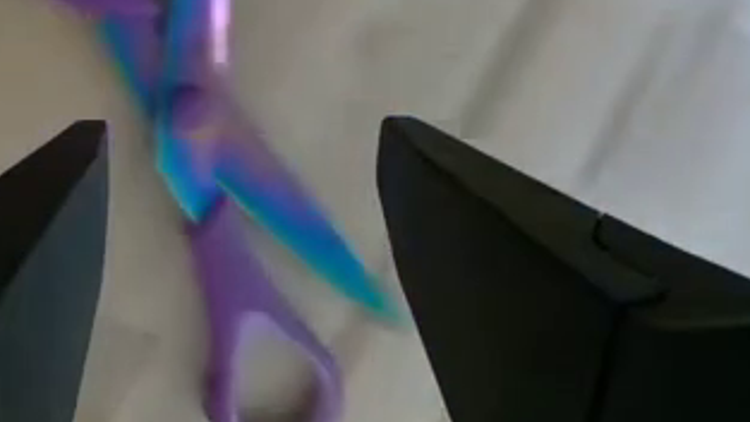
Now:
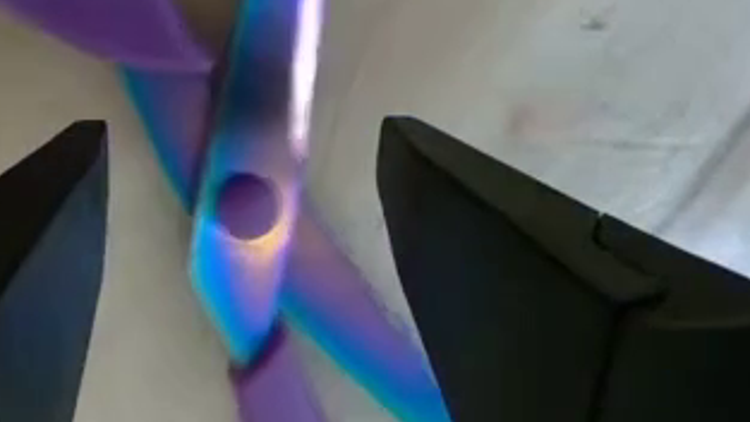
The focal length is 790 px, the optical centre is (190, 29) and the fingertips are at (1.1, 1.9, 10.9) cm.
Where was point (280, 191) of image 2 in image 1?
[211, 97]
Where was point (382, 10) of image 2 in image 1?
out of view
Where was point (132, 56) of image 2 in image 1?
[105, 5]
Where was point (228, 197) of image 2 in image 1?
[177, 103]
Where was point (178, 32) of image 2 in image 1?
out of view
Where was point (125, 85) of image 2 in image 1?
[100, 25]
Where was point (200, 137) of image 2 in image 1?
[154, 61]
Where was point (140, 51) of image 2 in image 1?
[110, 2]
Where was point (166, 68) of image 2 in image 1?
[128, 12]
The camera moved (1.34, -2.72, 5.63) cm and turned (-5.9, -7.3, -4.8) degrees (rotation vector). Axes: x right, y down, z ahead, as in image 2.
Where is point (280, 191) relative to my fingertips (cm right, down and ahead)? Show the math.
Match in image 1: (211, 97)
Lens distortion: small
Corrected for the turn = (211, 97) rotated by (5.9, 7.3, 4.8) degrees = (310, 22)
Shift in y = 22 - 191 = -169 px
Pixels from centre = 22 - 29 = -7 px
Depth = (focal length * move down - pixels from centre * move ahead) / shift = (790 * (-2.72) - (-7) * 5.63) / (-169) = (-2148.8 - (-39.41)) / (-169) = -2109.39 / (-169) = 12.5 cm
Right of the camera = (x - centre x) * depth / focal length = (280 - 190) * 12.5 / 790 = 1.4 cm
Down from the camera = (y - centre y) * depth / focal length = (191 - 29) * 12.5 / 790 = 2.6 cm
From the fingertips = (right, down, depth) - fingertips = (1.4, 2.6, 12.5) - (1.1, 1.9, 10.9) = (0.3, 0.7, 1.6) cm
Would closing now pinch that exact spot? maybe
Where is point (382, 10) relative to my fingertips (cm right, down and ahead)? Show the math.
Match in image 1: out of view, so can't triangulate
Depth ≈ 12.4 cm
Right of the camera = (x - centre x) * depth / focal length = (382 - 190) * 12.4 / 790 = 3.0 cm
Down from the camera = (y - centre y) * depth / focal length = (10 - 29) * 12.4 / 790 = -0.3 cm
From the fingertips = (right, down, depth) - fingertips = (3.0, -0.3, 12.4) - (1.1, 1.9, 10.9) = (1.9, -2.2, 1.5) cm
Would closing now pinch that exact spot? no
